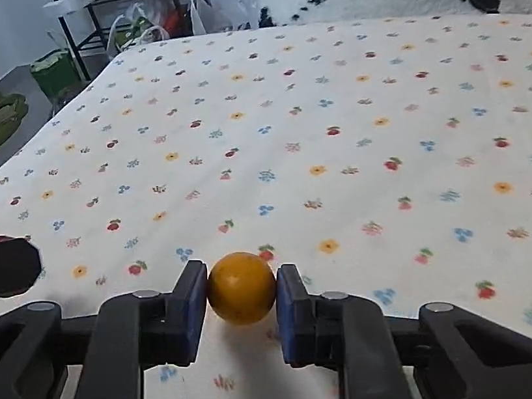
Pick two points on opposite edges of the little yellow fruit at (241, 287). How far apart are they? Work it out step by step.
Physical span ≈ 2.1 cm
Edge pixels: (241, 252), (241, 325)
Apparent span = 325 - 252 = 73 px
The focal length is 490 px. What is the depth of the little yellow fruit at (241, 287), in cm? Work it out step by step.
Distance from the camera = focal length × physical span / apparent span = 490 × 2.1 / 73 = 14.1 cm
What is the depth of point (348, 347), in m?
0.08
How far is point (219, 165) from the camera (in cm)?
25.7
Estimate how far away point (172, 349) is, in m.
0.09
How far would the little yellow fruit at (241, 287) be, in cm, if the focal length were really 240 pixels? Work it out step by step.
Distance from the camera = focal length × physical span / apparent span = 240 × 2.1 / 73 = 6.9 cm
